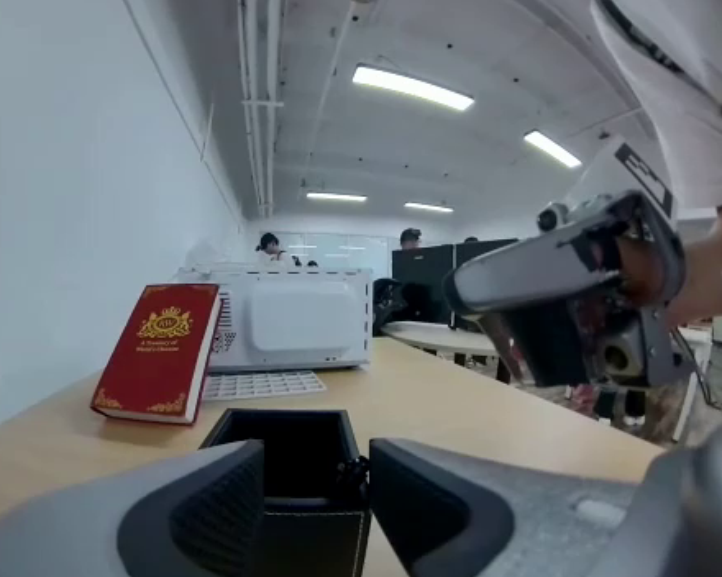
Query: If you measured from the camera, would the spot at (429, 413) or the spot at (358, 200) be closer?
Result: The spot at (429, 413), by the look of it.
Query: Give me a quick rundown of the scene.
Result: A gripper's jaws are in the foreground over a light wood table, with an open black box just beyond them. Other items and a white appliance sit on the table, and a second gripper-like device is held up on the right. Behind that is a white room with ceiling lights, dark partitions and a few people.
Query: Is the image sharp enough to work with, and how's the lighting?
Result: The room is brightly lit and the main objects are readable, though the image is a bit soft overall.
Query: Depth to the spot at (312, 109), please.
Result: It's about 11.0 ft away.
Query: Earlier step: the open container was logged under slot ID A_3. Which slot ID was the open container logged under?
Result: Slot A_3
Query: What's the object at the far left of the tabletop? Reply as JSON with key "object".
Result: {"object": "red hardcover book"}
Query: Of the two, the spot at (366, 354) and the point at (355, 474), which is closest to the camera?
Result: Pretty sure it's the point at (355, 474).
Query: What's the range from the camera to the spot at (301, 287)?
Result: Approximately 1.8 ft.
